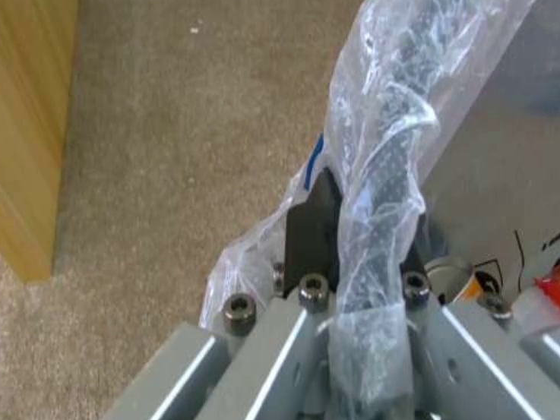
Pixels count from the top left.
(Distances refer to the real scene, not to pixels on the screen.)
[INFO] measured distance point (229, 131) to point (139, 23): 22.5 cm
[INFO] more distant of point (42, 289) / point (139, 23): Point (139, 23)
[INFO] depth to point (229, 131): 51.0 cm
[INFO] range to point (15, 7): 38.6 cm
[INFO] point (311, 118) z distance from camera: 53.5 cm
